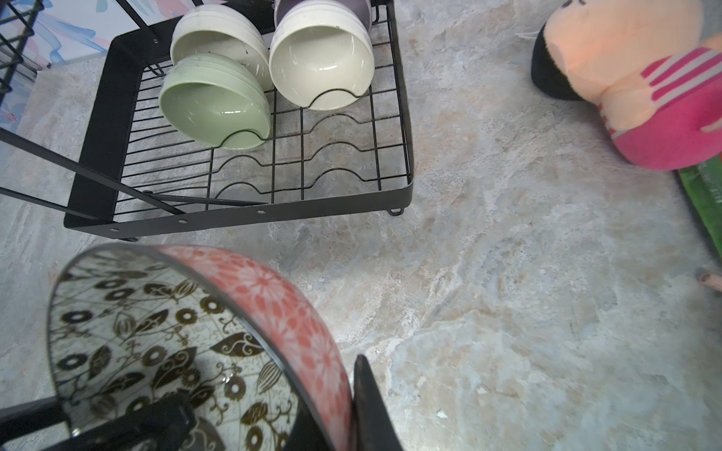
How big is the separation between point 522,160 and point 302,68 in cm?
27.9

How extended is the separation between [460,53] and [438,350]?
0.35 m

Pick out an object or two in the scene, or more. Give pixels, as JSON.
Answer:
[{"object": "black wire dish rack", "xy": [234, 222]}]

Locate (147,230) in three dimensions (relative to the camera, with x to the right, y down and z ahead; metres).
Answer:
(-0.238, 0.005, 0.304)

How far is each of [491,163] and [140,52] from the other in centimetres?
52.6

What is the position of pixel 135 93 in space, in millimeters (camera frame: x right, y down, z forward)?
(-328, -194, 395)

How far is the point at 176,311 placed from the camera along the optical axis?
0.12m

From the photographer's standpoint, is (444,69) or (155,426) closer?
(155,426)

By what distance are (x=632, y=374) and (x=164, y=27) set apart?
66.5 centimetres

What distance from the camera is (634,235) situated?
0.25m

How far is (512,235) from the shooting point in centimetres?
27.1

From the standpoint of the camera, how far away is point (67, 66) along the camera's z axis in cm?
50.9

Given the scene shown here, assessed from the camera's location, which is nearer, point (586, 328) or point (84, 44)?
point (586, 328)

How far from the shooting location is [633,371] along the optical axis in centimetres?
22.4

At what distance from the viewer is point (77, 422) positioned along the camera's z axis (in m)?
0.11

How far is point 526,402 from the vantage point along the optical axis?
0.23 metres

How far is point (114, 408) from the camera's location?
115 millimetres

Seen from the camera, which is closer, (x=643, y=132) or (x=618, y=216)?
(x=643, y=132)
